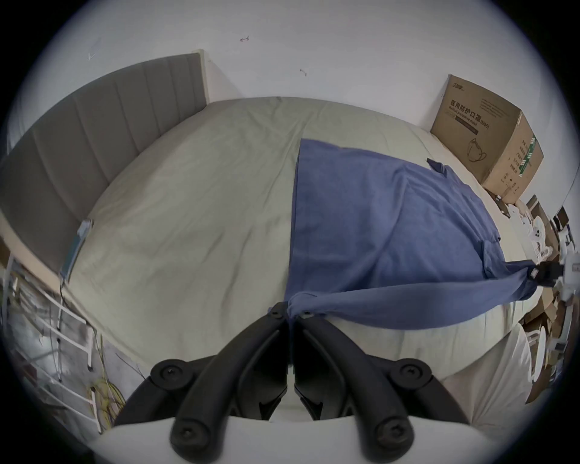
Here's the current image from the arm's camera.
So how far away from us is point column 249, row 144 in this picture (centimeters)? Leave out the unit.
39
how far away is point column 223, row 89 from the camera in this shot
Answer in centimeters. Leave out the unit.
76
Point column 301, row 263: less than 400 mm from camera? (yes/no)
Yes.
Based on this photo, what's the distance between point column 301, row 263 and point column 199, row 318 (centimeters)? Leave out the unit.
14
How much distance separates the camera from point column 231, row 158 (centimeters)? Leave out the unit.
35
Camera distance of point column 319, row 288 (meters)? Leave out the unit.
0.19
